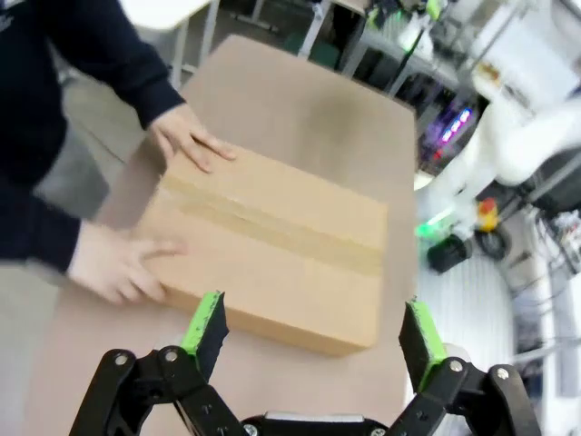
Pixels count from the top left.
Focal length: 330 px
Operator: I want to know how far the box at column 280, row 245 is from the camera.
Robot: 457 mm
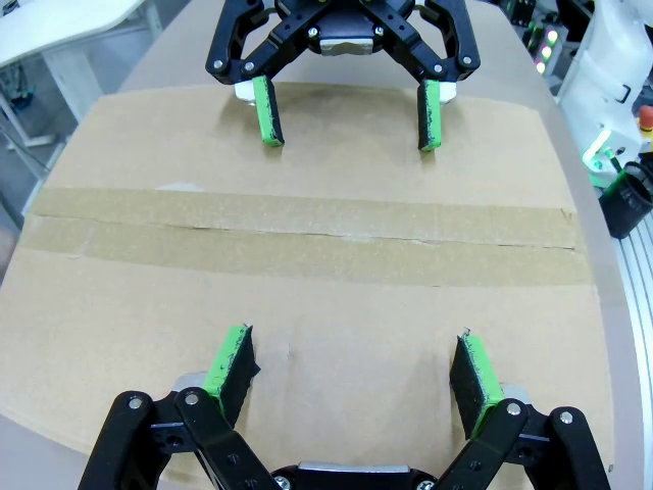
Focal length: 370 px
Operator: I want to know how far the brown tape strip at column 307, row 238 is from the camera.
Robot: 181 mm
